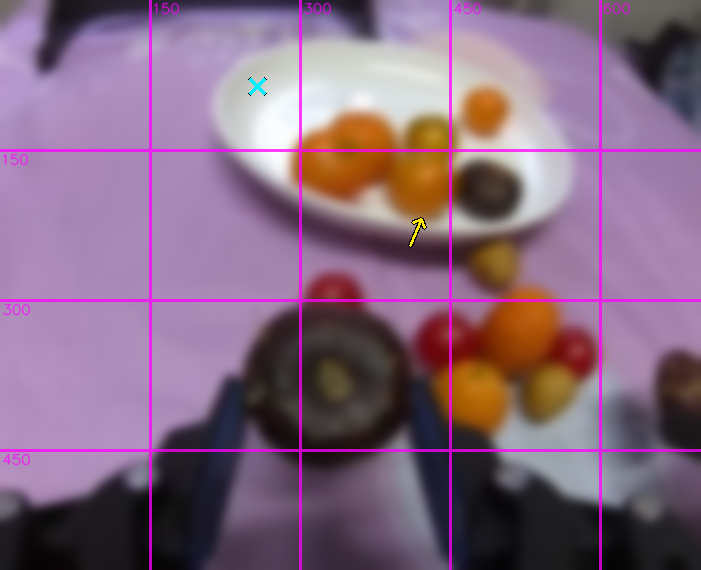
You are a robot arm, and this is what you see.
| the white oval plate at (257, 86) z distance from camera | 13.0 inches |
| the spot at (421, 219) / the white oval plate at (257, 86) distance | 6.8 inches |
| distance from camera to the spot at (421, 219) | 10.5 inches |
